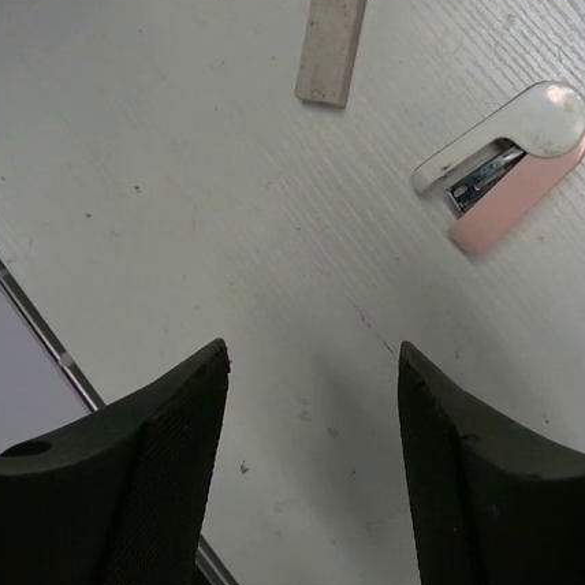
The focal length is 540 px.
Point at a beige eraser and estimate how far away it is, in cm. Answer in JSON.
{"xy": [334, 15], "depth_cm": 21.8}
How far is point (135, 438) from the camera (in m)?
0.083
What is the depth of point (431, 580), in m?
0.099
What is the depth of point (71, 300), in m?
0.298
